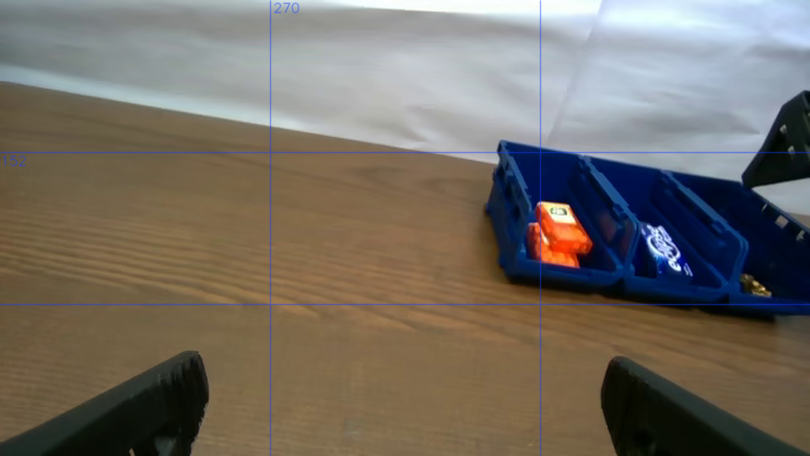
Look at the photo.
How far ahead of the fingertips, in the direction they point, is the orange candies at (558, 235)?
Still 28.1 centimeters.
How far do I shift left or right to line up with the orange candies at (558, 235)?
Should be 13.5 centimeters to the right.
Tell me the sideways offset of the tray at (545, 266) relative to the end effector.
Roughly 11.5 centimeters to the right for the tray at (545, 266).
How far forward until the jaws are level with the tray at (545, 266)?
Roughly 24.6 centimeters.
